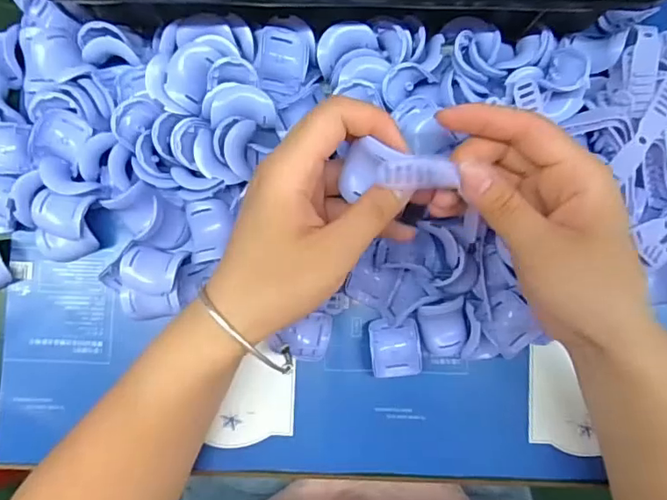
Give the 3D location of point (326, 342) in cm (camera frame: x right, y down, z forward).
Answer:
(-0.4, 5.9, 33.9)

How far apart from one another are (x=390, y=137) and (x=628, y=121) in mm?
174

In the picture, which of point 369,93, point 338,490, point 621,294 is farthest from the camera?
point 338,490

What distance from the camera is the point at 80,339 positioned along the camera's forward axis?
0.340 metres

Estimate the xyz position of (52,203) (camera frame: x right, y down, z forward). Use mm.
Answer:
(-172, -28, 322)

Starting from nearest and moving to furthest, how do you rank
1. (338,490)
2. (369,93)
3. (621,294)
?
1. (621,294)
2. (369,93)
3. (338,490)

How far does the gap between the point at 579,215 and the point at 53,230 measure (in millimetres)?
297

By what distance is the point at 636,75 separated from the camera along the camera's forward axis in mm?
322

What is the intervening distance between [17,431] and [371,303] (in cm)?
23.9

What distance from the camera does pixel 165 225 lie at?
0.336 meters

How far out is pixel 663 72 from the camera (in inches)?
12.85

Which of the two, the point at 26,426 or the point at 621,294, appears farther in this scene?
the point at 26,426

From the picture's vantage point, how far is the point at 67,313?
1.118ft

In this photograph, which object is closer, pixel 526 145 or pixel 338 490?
pixel 526 145

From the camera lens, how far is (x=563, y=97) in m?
0.326

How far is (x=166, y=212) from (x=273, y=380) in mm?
127

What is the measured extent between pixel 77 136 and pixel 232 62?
110mm

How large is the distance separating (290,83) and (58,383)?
0.796 ft

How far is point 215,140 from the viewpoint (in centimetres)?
31.3

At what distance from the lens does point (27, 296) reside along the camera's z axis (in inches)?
13.43

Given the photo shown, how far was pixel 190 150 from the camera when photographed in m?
0.315

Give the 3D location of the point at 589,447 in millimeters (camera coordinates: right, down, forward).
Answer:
(162, 126, 336)

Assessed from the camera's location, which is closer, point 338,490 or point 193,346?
point 193,346
